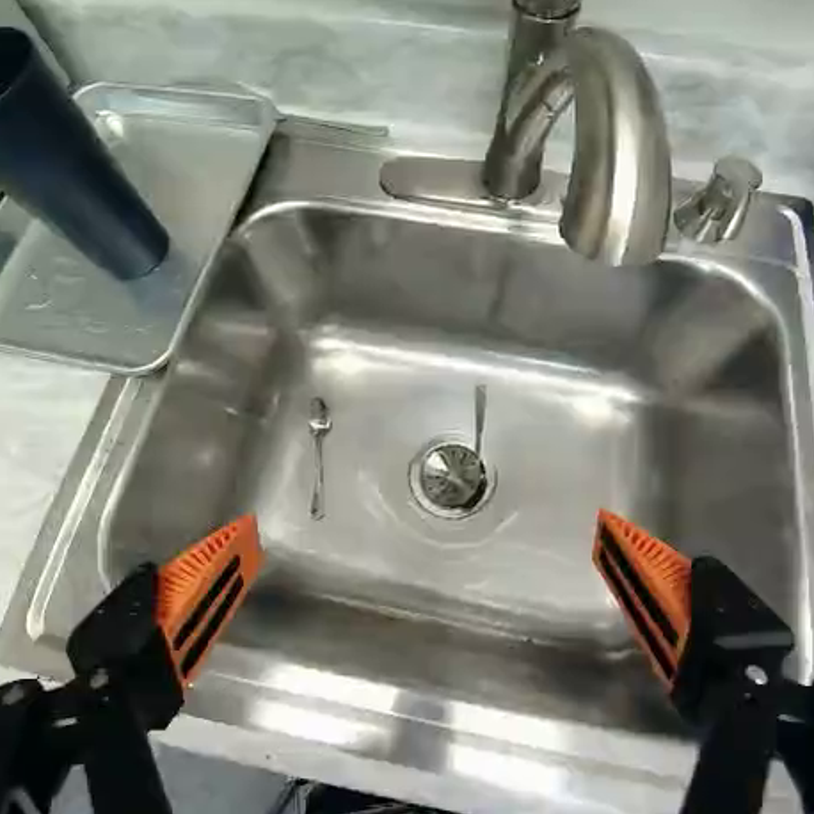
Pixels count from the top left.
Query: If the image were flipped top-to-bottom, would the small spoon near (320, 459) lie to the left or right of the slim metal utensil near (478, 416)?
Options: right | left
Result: left
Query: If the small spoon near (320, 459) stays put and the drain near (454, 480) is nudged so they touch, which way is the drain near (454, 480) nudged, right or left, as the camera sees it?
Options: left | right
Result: left
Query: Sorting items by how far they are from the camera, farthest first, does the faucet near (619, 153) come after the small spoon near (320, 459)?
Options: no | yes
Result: yes
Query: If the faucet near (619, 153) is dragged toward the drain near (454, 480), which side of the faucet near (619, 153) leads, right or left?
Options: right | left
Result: left
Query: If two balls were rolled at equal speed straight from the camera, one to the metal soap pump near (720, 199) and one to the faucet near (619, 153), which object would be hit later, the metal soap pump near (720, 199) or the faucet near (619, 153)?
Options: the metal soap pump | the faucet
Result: the metal soap pump
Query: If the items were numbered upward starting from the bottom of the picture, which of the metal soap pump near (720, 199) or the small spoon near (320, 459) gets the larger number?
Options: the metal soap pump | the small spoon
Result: the metal soap pump
